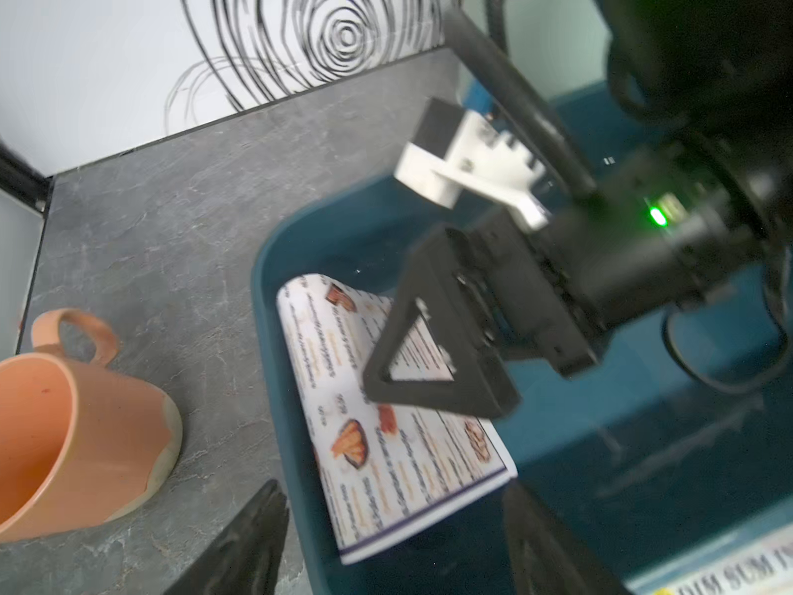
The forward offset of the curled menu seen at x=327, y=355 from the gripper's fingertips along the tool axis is 8.8 cm.
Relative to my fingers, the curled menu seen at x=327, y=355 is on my left.
